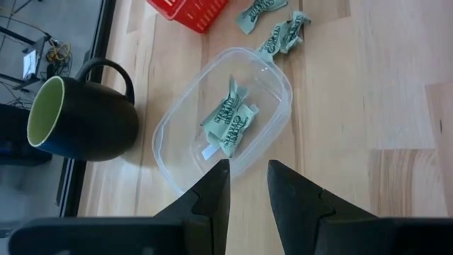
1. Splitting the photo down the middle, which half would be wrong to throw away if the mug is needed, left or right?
left
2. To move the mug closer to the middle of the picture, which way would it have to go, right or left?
right
